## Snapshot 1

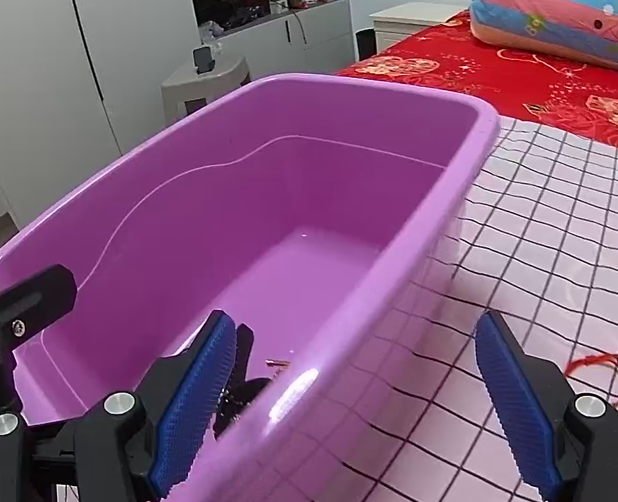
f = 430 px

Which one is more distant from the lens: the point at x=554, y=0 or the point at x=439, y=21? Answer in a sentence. Comparing how far the point at x=554, y=0 and the point at x=439, y=21 are from the camera, the farther is the point at x=439, y=21.
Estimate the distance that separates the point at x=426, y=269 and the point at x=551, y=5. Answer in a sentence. Going straight from the point at x=426, y=269 to the point at x=551, y=5 covers 960 mm.
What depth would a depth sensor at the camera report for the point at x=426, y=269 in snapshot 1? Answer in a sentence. The point at x=426, y=269 in snapshot 1 sits 280 mm from the camera.
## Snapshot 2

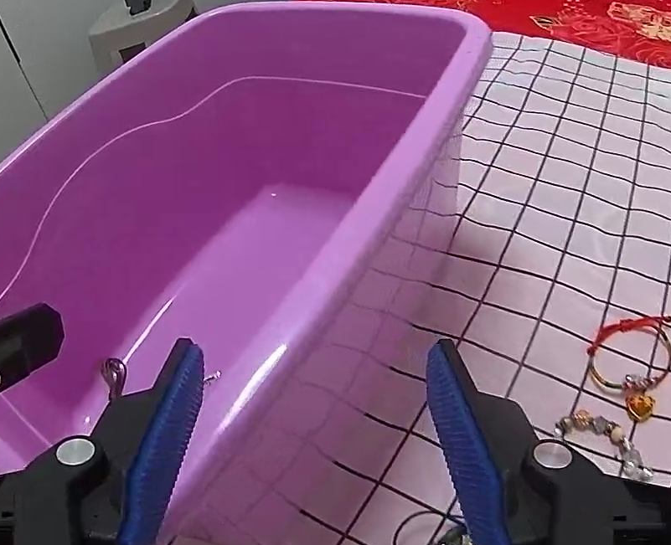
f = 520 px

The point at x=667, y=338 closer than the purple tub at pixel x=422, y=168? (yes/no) no
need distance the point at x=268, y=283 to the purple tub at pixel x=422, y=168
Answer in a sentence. In the real scene, the point at x=268, y=283 and the purple tub at pixel x=422, y=168 are separated by 242 mm, point to point.
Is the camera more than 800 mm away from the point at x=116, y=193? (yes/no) no
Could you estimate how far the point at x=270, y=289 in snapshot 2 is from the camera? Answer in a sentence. Relative to the camera, the point at x=270, y=289 in snapshot 2 sits at a depth of 423 mm.
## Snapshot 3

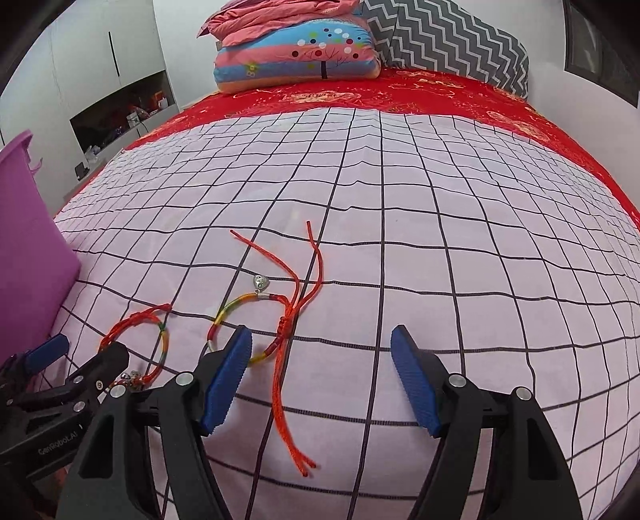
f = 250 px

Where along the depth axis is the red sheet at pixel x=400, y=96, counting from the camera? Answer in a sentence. Measured from the camera, the red sheet at pixel x=400, y=96 is 509 mm away.
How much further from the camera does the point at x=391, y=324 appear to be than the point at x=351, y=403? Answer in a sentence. The difference in camera distance, the point at x=391, y=324 minus the point at x=351, y=403, is 24 mm.
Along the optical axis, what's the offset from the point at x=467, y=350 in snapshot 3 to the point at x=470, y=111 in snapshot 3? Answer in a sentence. Along the optical axis, the point at x=470, y=111 in snapshot 3 is offset behind the point at x=467, y=350 in snapshot 3 by 334 mm.
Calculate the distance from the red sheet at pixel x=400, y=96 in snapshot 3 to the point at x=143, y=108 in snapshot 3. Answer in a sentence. The segment joining the red sheet at pixel x=400, y=96 in snapshot 3 and the point at x=143, y=108 in snapshot 3 has a length of 2291 mm.
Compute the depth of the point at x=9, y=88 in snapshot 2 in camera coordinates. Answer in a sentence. The picture puts the point at x=9, y=88 in snapshot 2 at a depth of 1313 mm.
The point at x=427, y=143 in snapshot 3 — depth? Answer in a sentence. The point at x=427, y=143 in snapshot 3 sits 283 mm from the camera.
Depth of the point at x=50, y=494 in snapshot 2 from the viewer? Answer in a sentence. The distance between the lens and the point at x=50, y=494 in snapshot 2 is 69 mm.
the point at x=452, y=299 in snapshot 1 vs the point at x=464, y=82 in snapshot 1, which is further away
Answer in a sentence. For the point at x=452, y=299 in snapshot 1 versus the point at x=464, y=82 in snapshot 1, the deeper object is the point at x=464, y=82 in snapshot 1.
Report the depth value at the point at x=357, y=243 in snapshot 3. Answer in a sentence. In camera coordinates, the point at x=357, y=243 in snapshot 3 has a depth of 172 mm.
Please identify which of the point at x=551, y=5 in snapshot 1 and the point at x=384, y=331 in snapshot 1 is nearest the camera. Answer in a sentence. Between the point at x=384, y=331 in snapshot 1 and the point at x=551, y=5 in snapshot 1, the nearer to the camera turns out to be the point at x=384, y=331 in snapshot 1.
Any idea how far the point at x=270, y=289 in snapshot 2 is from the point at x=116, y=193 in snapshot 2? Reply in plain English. Straight-line distance, the point at x=270, y=289 in snapshot 2 to the point at x=116, y=193 in snapshot 2: 148 mm.
